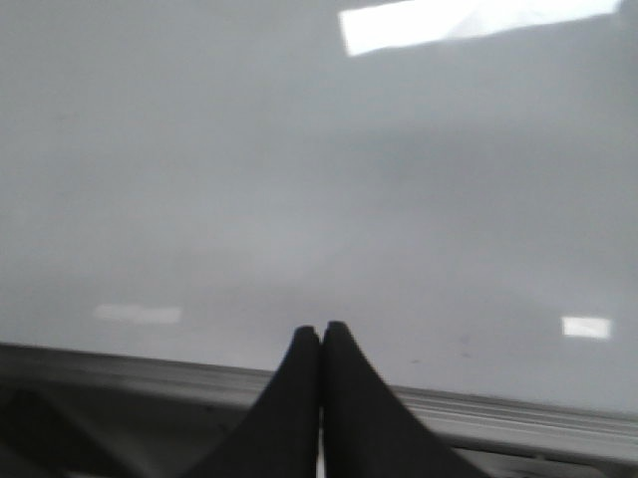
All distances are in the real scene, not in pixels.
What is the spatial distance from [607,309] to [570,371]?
0.030 metres

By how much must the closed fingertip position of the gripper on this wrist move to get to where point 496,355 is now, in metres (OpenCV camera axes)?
(0.075, 0.023, 0.095)

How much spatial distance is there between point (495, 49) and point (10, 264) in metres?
0.285

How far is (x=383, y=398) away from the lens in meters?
0.081

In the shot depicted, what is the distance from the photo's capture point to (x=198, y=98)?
0.834 feet

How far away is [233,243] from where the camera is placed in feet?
0.814

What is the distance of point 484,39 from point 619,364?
0.149 meters

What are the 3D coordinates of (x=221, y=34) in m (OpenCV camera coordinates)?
(-0.052, -0.100, 0.251)

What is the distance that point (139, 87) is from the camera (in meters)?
0.263

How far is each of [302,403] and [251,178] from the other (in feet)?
0.586

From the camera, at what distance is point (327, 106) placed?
9.36 inches

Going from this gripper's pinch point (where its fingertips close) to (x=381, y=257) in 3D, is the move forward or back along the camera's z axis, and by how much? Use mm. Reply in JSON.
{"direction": "forward", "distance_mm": 112}

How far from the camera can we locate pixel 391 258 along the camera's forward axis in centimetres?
22.8

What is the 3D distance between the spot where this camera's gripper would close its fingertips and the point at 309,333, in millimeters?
13

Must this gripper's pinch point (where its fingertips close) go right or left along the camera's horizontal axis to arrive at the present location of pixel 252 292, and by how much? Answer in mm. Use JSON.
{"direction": "left", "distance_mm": 36}

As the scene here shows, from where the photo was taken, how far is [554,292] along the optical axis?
0.209 meters

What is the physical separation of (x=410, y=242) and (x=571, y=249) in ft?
0.221

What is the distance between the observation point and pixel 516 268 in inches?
8.41

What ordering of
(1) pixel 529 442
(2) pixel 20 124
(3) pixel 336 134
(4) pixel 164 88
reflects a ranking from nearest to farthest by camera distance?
(1) pixel 529 442, (3) pixel 336 134, (4) pixel 164 88, (2) pixel 20 124

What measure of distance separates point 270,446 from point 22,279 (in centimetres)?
27.1

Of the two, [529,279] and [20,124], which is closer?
[529,279]

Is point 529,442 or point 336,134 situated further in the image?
point 336,134

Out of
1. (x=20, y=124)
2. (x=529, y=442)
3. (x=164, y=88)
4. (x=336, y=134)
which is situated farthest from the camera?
(x=20, y=124)

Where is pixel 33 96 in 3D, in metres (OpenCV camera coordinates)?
(-0.166, -0.076, 0.282)

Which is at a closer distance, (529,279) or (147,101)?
(529,279)

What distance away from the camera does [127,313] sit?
263 millimetres

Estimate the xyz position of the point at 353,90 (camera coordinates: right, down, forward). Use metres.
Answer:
(0.015, -0.067, 0.235)
